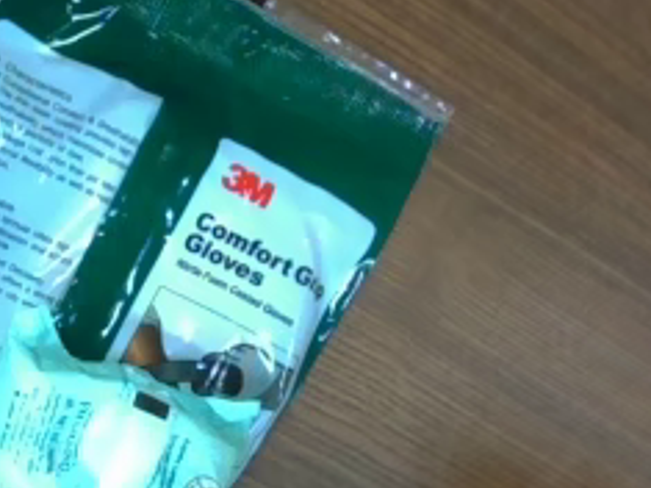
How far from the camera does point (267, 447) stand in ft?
0.96

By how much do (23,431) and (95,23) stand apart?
0.11 m

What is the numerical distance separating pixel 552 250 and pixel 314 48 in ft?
0.38

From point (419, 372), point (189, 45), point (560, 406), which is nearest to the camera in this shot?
point (189, 45)

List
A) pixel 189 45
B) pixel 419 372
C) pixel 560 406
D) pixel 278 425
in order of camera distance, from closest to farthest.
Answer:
pixel 189 45
pixel 278 425
pixel 419 372
pixel 560 406

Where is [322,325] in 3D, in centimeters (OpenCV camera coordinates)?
(-0.2, 2.6, 28.4)

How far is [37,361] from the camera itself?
223mm

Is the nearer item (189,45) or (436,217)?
(189,45)

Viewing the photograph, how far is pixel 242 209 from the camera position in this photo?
26.4 centimetres

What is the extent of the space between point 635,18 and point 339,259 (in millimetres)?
142

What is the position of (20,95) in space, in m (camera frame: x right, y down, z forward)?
(-0.082, -0.040, 0.236)

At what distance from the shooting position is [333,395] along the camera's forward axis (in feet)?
0.99

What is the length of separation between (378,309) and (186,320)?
7.1 cm

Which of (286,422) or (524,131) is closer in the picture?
(286,422)

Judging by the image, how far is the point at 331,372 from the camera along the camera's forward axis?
11.80 inches

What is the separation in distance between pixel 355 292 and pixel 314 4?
92 mm

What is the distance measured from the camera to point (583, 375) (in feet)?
1.12

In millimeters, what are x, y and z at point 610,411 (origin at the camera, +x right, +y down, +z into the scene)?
(101, 62, 350)

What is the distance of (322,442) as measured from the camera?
0.30m

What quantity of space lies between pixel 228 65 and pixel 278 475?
132 millimetres

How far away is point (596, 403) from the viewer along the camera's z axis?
0.35 metres

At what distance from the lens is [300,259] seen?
0.27m
